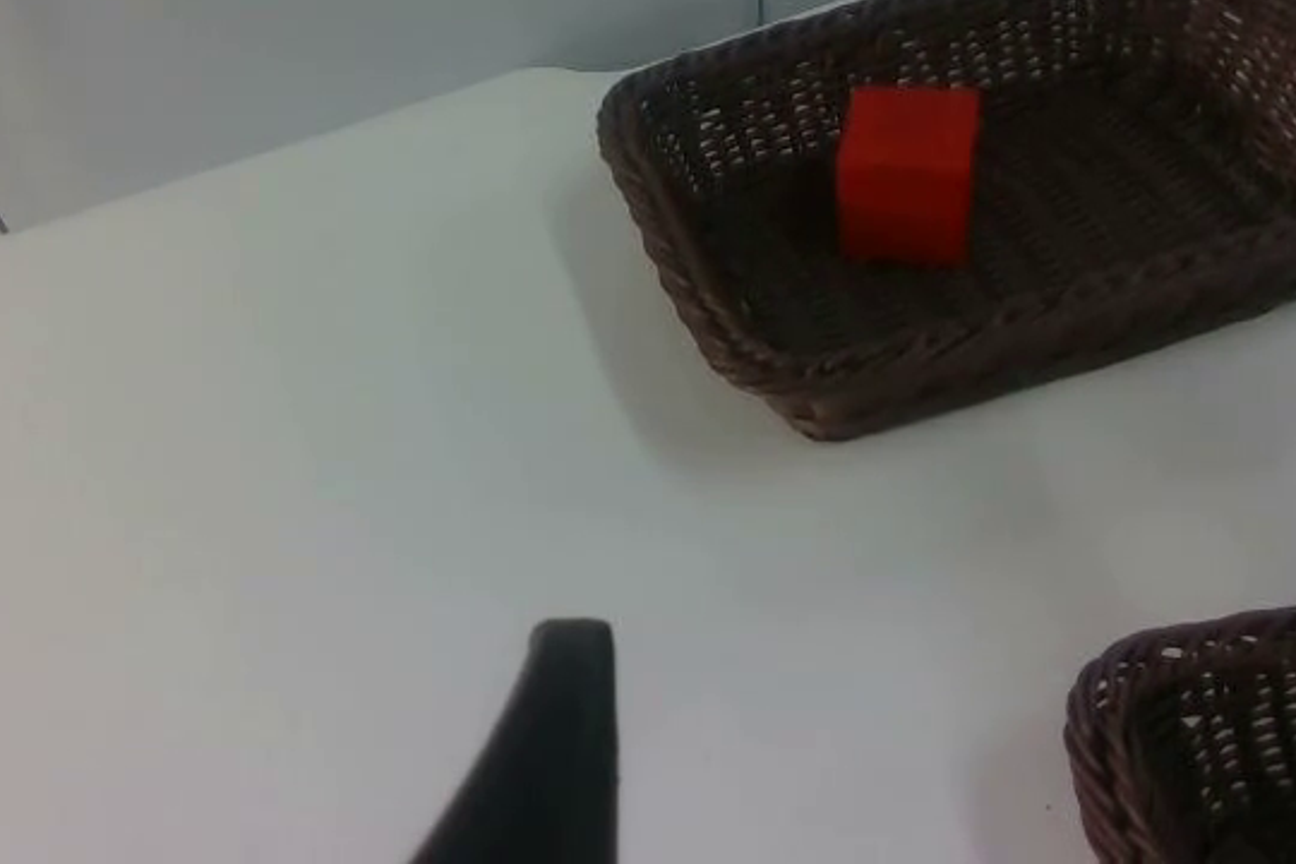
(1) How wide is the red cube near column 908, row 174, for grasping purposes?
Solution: 4.9 centimeters
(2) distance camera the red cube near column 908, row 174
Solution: 55.5 centimeters
